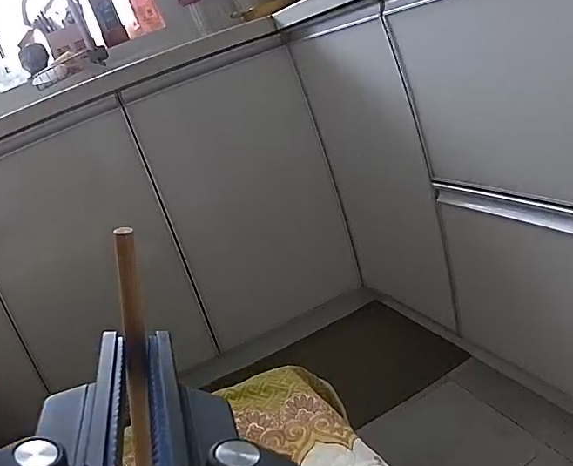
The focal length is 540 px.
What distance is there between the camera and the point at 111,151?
105.8 cm

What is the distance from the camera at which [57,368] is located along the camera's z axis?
1093 millimetres

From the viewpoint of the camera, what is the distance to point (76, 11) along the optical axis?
1.444 metres

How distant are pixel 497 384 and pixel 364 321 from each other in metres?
0.444

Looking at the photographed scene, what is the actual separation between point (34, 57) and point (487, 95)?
1333 millimetres

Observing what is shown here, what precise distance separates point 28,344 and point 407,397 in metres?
0.816

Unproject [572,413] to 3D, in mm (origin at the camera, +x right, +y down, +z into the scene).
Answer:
(528, 308, 820)

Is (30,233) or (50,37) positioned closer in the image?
(30,233)

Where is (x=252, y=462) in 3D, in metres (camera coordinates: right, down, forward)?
(-0.004, 0.036, 0.079)

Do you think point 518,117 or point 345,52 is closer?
point 518,117

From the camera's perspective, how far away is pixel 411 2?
0.752 meters

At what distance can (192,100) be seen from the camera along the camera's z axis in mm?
1108

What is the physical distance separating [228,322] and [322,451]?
72.4 centimetres

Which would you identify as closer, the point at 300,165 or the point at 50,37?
the point at 300,165

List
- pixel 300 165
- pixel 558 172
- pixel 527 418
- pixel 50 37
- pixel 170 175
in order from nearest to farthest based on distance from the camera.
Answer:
pixel 558 172 < pixel 527 418 < pixel 170 175 < pixel 300 165 < pixel 50 37

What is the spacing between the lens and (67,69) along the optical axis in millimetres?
1363

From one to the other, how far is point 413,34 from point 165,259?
0.694m

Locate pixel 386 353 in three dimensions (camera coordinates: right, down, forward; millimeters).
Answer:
(239, 273, 1215)

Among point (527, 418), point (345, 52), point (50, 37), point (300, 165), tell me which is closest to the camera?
point (527, 418)

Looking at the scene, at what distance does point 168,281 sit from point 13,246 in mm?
347

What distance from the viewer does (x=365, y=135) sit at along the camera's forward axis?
106.0cm

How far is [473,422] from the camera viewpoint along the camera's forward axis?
919mm

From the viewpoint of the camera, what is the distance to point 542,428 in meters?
0.834
